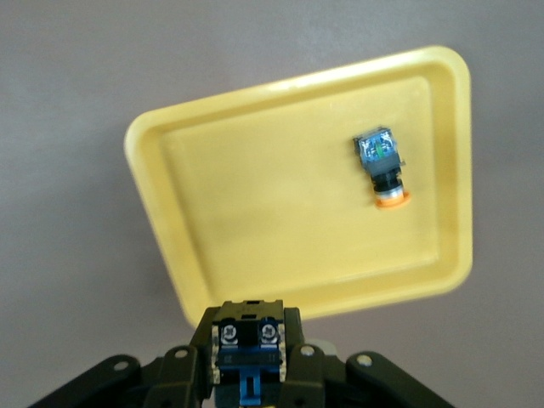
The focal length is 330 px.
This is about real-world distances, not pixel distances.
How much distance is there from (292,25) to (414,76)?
127 mm

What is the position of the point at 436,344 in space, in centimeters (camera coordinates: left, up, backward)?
(-21.5, -18.4, -43.1)

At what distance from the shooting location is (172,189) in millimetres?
360

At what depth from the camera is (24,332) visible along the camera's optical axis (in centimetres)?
42.4

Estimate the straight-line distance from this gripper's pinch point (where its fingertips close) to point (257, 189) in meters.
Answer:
0.211

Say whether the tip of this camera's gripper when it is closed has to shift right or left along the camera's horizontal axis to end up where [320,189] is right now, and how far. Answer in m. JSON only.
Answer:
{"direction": "right", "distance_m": 0.062}

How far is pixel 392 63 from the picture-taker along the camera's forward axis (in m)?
0.294

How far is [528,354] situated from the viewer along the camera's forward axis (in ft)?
1.432

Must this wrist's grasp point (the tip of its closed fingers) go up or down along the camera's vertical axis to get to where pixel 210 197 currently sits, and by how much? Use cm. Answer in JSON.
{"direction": "up", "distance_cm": 6.8}

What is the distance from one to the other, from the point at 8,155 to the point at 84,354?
269 mm

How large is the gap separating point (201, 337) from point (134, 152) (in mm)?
239

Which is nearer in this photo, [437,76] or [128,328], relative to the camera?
[437,76]

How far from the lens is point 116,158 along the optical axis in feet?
1.140

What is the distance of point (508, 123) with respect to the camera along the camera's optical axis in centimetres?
33.6

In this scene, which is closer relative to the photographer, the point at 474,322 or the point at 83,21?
the point at 83,21

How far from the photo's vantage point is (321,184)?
0.358 metres

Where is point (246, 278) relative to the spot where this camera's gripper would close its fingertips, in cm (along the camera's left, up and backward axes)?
(2.2, -2.9, -23.5)

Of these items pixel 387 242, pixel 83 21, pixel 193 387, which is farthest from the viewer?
pixel 387 242

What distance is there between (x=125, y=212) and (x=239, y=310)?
0.280m

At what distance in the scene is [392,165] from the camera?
1.049ft

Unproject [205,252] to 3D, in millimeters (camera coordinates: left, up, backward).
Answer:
(81, -55, -387)

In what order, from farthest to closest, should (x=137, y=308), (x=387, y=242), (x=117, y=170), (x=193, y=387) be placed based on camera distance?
(x=137, y=308) > (x=387, y=242) > (x=117, y=170) > (x=193, y=387)

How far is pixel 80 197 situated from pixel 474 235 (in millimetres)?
450

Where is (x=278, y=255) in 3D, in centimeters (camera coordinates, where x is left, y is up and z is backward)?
(-0.5, -5.9, -38.8)

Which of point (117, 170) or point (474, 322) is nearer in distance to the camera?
point (117, 170)

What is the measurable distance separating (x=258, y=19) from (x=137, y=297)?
34.3 centimetres

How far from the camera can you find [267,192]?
0.361 meters
